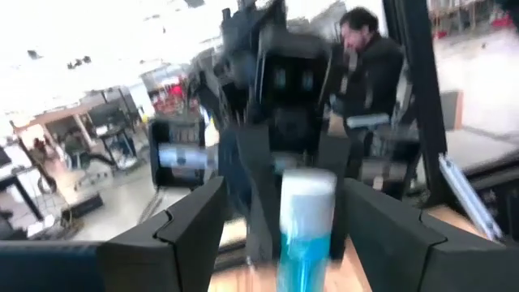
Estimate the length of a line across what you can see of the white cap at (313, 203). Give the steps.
Real size ~ 2.1 cm
Edges: (280, 201), (334, 205)
Size in the image = sqrt((334 - 280)**2 + (205 - 201)**2) = 54 px
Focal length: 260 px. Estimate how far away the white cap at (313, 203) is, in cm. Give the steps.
Depth = focal length * real size / size in the image = 260 * 2.1 / 54 = 10.1 cm
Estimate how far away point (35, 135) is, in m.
3.729
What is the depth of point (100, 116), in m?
4.155
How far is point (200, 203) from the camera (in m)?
0.080
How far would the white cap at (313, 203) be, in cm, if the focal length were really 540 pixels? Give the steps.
Depth = focal length * real size / size in the image = 540 * 2.1 / 54 = 21.0 cm
